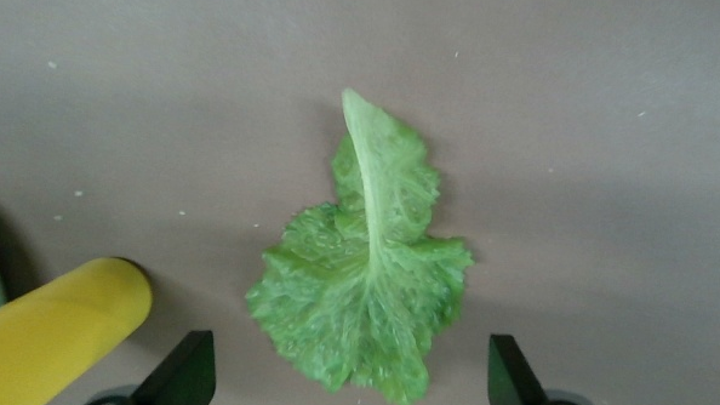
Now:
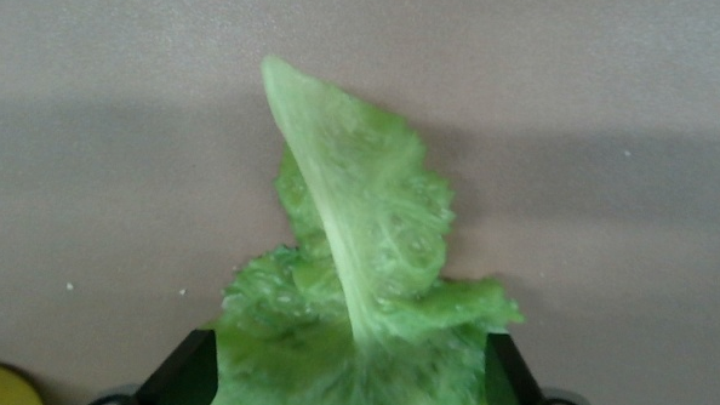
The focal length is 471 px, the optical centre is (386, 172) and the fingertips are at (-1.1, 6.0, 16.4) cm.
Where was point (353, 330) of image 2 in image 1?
[369, 255]
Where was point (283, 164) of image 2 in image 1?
[339, 150]
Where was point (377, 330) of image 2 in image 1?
[384, 257]
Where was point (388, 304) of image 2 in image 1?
[392, 243]
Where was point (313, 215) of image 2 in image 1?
[354, 183]
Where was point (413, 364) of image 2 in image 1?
[402, 286]
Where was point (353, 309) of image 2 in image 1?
[372, 241]
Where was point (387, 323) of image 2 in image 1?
[391, 253]
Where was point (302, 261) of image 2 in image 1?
[340, 212]
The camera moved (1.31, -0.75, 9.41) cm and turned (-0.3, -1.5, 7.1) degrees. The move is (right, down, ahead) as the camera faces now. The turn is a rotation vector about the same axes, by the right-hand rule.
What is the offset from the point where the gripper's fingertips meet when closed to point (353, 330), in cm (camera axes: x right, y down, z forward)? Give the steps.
In image 1: (369, 255)
Lens distortion: small
Corrected for the turn = (369, 255) rotated by (0.3, 1.5, -7.1) degrees = (392, 253)
Parallax in y = 253 − 330 = -77 px
Pixels from centre = 253 − 172 = 81 px
Depth = (focal length × move down − pixels from centre × move ahead) ÷ parallax = (471 × (-0.75) − 81 × 9.41) ÷ (-77) = (-353.25 − 762.21) ÷ (-77) = -1115.46 ÷ (-77) = 14.5 cm
Right of the camera = (x − centre x) × depth ÷ focal length = (353 − 386) × 14.5 ÷ 471 = -1.0 cm
Down from the camera = (y − centre y) × depth ÷ focal length = (330 − 172) × 14.5 ÷ 471 = 4.9 cm
From the fingertips = (right, down, depth) − fingertips = (-1.0, 4.9, 14.5) − (-1.1, 6.0, 16.4) = (0.1, -1.1, -1.9) cm
Would the fingertips close on that exact spot? maybe
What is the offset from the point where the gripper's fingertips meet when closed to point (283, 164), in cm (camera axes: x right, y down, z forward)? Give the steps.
In image 1: (339, 150)
Lens distortion: small
Corrected for the turn = (339, 150) rotated by (0.3, 1.5, -7.1) degrees = (349, 153)
Parallax in x = 349 − 283 = 66 px
Pixels from centre = 349 − 386 = -37 px
Depth = (focal length × move right − pixels from centre × move ahead) ÷ parallax = (471 × 1.31 − (-37) × 9.41) ÷ 66 = (617.01 − (-348.17)) ÷ 66 = 965.18 ÷ 66 = 14.6 cm
Right of the camera = (x − centre x) × depth ÷ focal length = (283 − 386) × 14.6 ÷ 471 = -3.2 cm
Down from the camera = (y − centre y) × depth ÷ focal length = (164 − 172) × 14.6 ÷ 471 = -0.2 cm
From the fingertips = (right, down, depth) − fingertips = (-3.2, -0.2, 14.6) − (-1.1, 6.0, 16.4) = (-2.1, -6.2, -1.8) cm
Would the fingertips close on that exact spot? no
